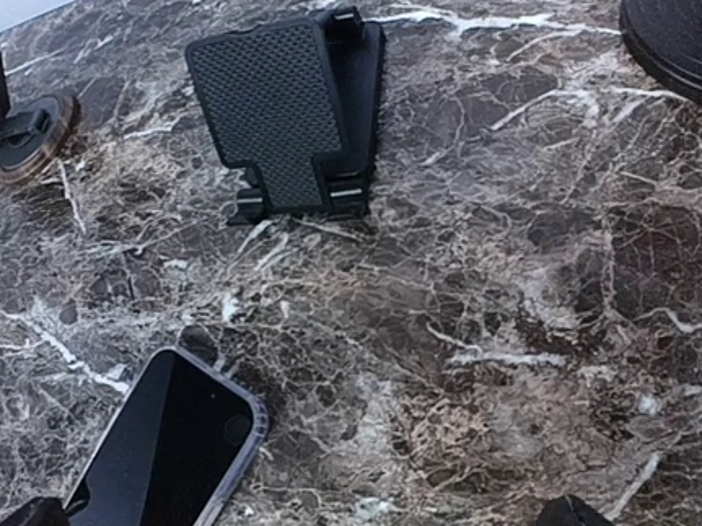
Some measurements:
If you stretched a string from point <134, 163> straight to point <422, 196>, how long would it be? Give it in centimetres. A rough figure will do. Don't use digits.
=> Twenty centimetres
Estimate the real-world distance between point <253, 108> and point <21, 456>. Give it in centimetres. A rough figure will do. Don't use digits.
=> Twenty-four centimetres
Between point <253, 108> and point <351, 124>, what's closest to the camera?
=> Point <253, 108>
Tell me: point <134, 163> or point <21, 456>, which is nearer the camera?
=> Point <21, 456>
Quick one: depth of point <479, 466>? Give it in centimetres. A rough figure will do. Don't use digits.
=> Twenty-one centimetres
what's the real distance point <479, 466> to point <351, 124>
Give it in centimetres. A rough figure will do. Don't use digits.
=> Eighteen centimetres
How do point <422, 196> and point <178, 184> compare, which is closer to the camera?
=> Point <422, 196>
